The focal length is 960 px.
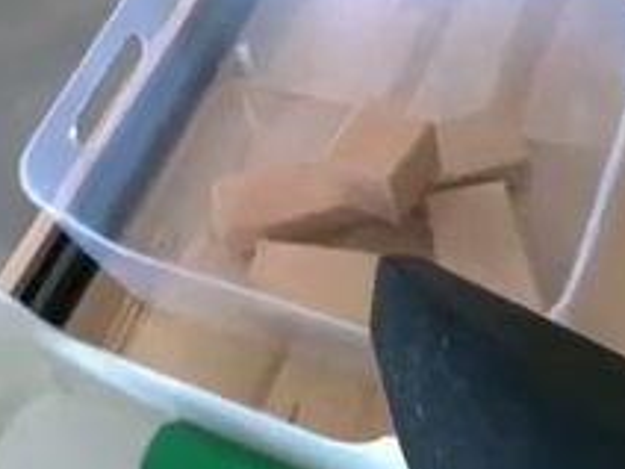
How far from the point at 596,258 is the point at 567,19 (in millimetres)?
119

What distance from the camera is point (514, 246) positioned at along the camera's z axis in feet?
1.215

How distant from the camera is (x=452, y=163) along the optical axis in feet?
1.290

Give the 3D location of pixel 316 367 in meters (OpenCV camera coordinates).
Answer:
(0.000, 0.049, 0.376)

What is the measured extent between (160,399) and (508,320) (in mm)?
263

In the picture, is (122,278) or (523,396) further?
(122,278)

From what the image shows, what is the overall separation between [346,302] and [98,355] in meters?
0.095

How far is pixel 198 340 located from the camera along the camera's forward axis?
39.2 cm

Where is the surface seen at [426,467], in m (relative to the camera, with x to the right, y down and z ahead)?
(0.010, 0.023, 0.103)

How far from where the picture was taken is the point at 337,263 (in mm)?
379

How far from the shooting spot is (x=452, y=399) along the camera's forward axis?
97 millimetres

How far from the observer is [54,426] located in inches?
14.86

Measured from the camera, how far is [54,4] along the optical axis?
193.3cm

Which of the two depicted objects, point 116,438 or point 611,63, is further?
point 611,63

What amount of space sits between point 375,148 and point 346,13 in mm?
116

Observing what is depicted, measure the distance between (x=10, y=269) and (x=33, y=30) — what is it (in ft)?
5.266

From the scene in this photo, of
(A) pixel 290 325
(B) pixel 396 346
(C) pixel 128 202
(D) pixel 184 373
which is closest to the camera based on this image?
(B) pixel 396 346

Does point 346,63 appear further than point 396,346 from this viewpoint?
Yes

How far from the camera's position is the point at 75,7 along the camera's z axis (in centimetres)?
191.1

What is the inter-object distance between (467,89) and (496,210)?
0.247ft

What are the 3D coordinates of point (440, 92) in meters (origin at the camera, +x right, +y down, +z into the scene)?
(0.053, -0.062, 0.434)

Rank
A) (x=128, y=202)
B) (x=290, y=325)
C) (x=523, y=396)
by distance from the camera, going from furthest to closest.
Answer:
(x=128, y=202), (x=290, y=325), (x=523, y=396)

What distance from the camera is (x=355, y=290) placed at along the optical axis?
37.2cm
